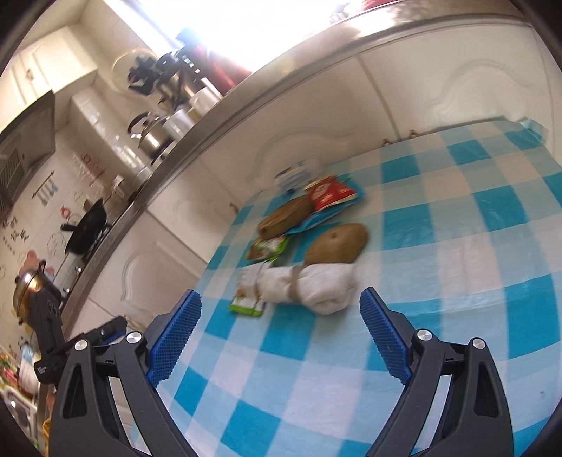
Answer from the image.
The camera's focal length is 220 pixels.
<question>How far from the camera would you say point 128,315 is? Report lengths in meters.</question>
<answer>0.579</answer>
<question>How far from the camera would you say point 337,324 is? Report lengths in meters.</question>
<answer>0.171</answer>
<question>How far from the camera would you say point 394,88 is? Report lengths in meters.</question>
<answer>0.246</answer>
<question>How far from the camera would you say point 341,56 is? Report lengths in meters.</question>
<answer>0.232</answer>
<question>How far from the camera would you say point 105,188 is? Report lengths in meters.</question>
<answer>0.950</answer>
<question>How far from the camera would you say point 104,278 is? Report lengths in meters.</question>
<answer>0.538</answer>
<question>What's the depth of point 248,127 in this frame? Report lengths in meters.</question>
<answer>0.375</answer>
<question>How far apart, point to point, are point 394,88 and point 337,324? Report lengths in meters.</question>
<answer>0.335</answer>
